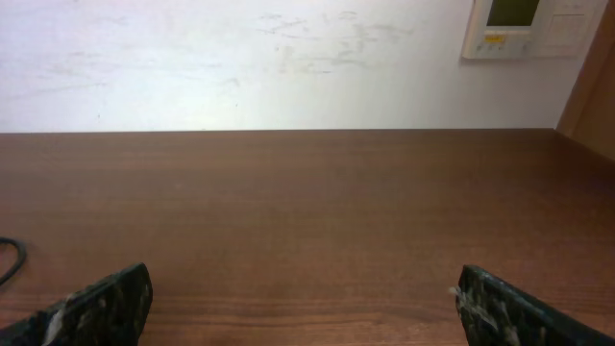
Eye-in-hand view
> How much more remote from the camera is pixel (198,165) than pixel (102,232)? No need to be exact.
14 centimeters
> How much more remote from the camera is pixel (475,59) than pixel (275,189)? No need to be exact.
13 centimeters
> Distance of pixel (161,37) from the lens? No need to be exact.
53 centimeters
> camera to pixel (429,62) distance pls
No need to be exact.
57 centimeters
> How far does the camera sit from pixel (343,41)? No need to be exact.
55 centimeters
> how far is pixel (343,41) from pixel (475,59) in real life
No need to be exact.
25 centimeters
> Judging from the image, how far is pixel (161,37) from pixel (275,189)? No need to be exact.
34 centimeters
